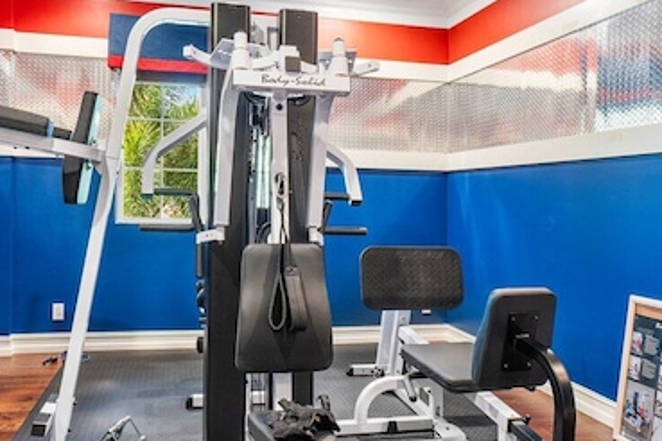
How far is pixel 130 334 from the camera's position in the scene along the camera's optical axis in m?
4.13

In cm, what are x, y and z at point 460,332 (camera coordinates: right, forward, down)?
(99, 446, 86)

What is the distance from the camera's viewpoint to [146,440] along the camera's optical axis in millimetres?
2641

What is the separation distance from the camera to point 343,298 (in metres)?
4.52

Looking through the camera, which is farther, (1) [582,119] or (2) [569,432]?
(1) [582,119]

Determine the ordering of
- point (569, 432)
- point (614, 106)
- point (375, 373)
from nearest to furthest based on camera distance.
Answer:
point (569, 432)
point (614, 106)
point (375, 373)

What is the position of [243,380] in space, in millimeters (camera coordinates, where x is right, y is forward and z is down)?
(-365, 2295, 653)

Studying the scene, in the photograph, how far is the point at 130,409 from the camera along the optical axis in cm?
302

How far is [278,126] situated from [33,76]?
2.88 m

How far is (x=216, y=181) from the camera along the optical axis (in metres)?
2.20

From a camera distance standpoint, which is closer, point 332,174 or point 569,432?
point 569,432

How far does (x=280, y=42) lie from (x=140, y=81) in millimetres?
2410

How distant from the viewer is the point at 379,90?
454 cm

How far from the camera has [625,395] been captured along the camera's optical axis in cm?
282

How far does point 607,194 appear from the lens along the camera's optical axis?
3034mm

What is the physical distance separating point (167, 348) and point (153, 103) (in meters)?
2.14

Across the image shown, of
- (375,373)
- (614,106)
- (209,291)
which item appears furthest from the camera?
(375,373)

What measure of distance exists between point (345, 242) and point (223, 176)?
2433 millimetres

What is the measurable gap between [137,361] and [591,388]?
283 centimetres

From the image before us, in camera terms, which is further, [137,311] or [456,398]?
[137,311]

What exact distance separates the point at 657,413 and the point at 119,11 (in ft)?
13.5

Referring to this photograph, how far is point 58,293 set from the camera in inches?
156

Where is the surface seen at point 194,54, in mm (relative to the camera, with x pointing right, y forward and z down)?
(-481, 1908, -583)
